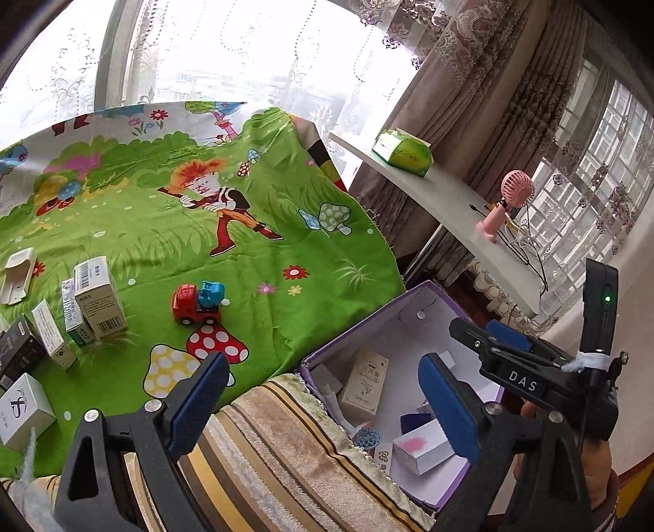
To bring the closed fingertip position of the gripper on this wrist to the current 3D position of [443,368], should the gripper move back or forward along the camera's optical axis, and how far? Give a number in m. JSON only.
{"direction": "back", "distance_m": 0.038}

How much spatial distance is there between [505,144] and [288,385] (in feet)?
4.829

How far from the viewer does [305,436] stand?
0.153 meters

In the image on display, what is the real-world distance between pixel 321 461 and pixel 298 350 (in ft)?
0.429

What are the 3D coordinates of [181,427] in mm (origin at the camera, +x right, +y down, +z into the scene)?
(-47, 48, 63)

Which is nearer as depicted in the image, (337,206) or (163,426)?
(163,426)

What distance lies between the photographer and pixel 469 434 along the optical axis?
0.061 m

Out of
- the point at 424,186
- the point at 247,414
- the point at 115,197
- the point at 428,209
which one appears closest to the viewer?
the point at 247,414

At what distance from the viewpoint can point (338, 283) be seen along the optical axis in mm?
349

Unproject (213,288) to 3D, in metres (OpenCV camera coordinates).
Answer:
(-0.107, 0.006, 0.232)

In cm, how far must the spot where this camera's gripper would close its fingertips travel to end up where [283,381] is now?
10.5

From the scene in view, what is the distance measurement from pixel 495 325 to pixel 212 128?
64.5 centimetres

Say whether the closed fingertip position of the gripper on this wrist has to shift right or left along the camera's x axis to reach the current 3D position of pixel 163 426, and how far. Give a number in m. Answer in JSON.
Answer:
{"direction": "left", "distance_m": 0.052}

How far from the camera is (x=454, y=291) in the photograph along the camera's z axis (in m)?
1.650

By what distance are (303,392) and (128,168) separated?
1.668ft

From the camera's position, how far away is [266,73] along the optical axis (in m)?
0.492

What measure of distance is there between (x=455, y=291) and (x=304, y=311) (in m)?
1.669

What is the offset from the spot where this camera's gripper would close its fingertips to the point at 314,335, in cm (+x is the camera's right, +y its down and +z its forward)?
(-0.9, 2.2, 14.0)

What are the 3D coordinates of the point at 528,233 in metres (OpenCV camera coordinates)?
(0.781, -0.187, 0.709)

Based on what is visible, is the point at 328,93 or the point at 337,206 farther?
the point at 328,93

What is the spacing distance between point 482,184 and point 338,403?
1.376 metres

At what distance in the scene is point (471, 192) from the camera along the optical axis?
0.834 meters

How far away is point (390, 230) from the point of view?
1271 mm

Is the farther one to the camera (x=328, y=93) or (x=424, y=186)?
(x=328, y=93)

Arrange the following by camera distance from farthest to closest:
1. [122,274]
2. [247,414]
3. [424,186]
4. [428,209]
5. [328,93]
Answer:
[328,93] → [424,186] → [428,209] → [122,274] → [247,414]

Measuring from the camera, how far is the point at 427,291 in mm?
437

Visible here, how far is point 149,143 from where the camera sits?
14.99 inches
